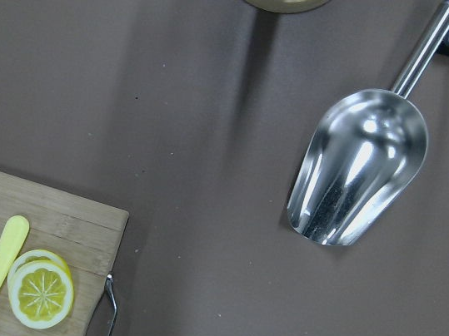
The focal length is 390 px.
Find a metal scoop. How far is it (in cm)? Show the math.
Pixel: (366, 149)
Edges: (352, 94), (423, 159)
Span in pixels = sqrt((423 - 352)^2 + (159 - 94)^2) = 96 px
Physical span ≈ 8.5 cm
Depth = focal length * physical span / span in pixels = 390 * 8.5 / 96 = 34.5 cm
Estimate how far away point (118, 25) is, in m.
0.399
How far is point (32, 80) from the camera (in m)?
0.397
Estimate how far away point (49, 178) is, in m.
0.388
